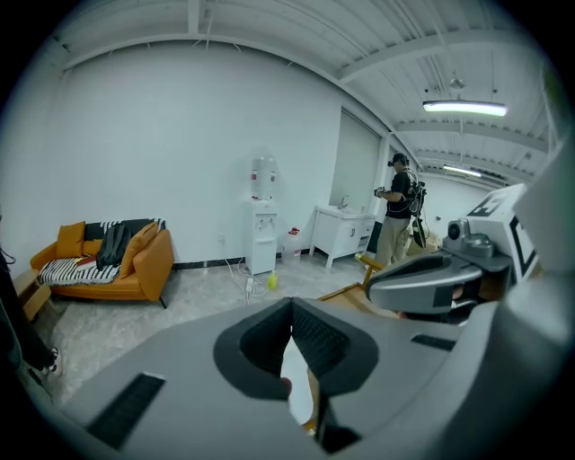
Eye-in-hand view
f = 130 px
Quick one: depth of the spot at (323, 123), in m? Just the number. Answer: 1.57
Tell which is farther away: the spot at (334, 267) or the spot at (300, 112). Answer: spot at (334, 267)
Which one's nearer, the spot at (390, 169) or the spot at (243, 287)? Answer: spot at (243, 287)
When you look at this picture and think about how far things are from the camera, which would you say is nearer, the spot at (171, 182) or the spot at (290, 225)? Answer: spot at (171, 182)
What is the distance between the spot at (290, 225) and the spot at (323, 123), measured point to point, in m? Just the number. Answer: 1.53
